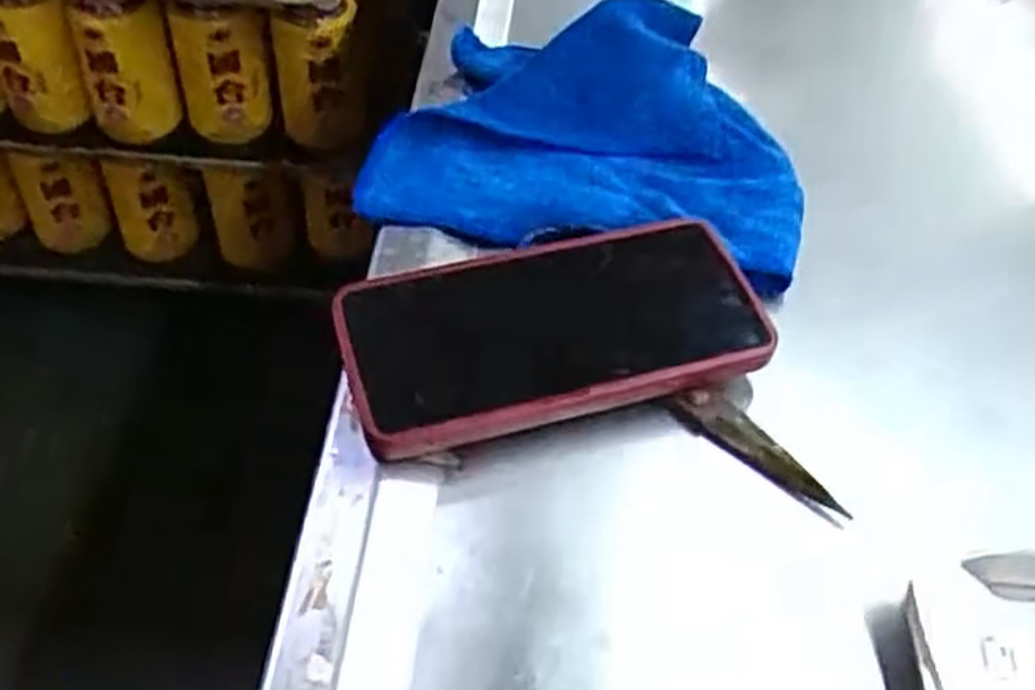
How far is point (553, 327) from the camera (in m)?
0.42
